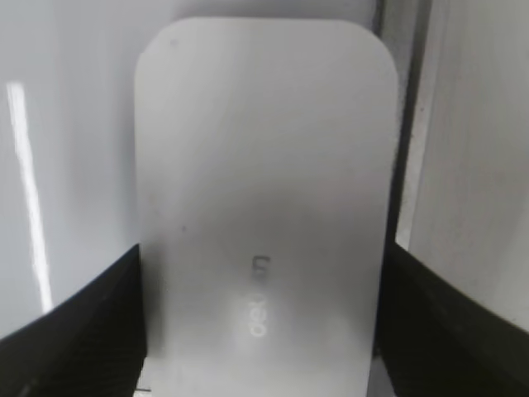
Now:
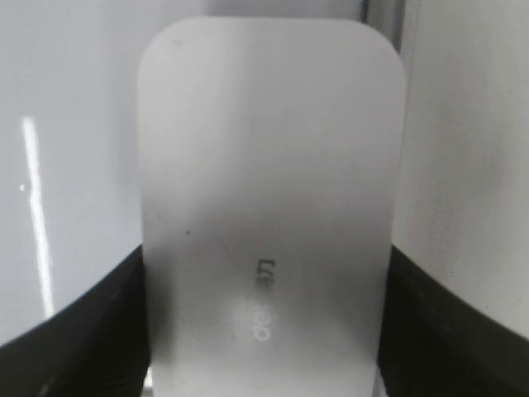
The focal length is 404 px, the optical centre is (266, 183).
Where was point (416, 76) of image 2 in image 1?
[438, 41]
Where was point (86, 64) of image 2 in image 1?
[23, 20]
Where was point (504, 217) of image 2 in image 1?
out of view
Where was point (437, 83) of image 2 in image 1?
[464, 51]
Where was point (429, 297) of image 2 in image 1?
on the gripper
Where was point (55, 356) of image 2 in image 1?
on the gripper
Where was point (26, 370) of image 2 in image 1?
on the gripper
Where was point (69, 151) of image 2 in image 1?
[9, 131]
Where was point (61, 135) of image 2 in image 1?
out of view
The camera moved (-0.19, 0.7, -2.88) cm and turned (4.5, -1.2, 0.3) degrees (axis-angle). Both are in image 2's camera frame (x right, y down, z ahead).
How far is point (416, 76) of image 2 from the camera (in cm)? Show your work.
In image 1: (438, 41)
Lens distortion: small
Without the rotation = (438, 41) rotated by (-4.5, 1.2, -0.3) degrees = (443, 74)
Parallax in x = 443 - 416 = 27 px
Pixels from centre = 443 - 266 = 177 px
Depth = (focal length * move right - pixels from centre * move ahead) / parallax = (404 * (-0.19) - 177 * (-2.88)) / 27 = (-76.76 - (-509.76)) / 27 = 433 / 27 = 16.0 cm
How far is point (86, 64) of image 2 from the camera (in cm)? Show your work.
In image 1: (23, 20)
Lens distortion: small
Without the rotation = (23, 20) rotated by (-4.5, 1.2, -0.3) degrees = (40, 59)
Parallax in x = 40 - 86 = -46 px
Pixels from centre = 40 - 266 = -226 px
Depth = (focal length * move right - pixels from centre * move ahead) / parallax = (404 * (-0.19) - (-226) * (-2.88)) / (-46) = (-76.76 - 650.88) / (-46) = -727.64 / (-46) = 15.8 cm
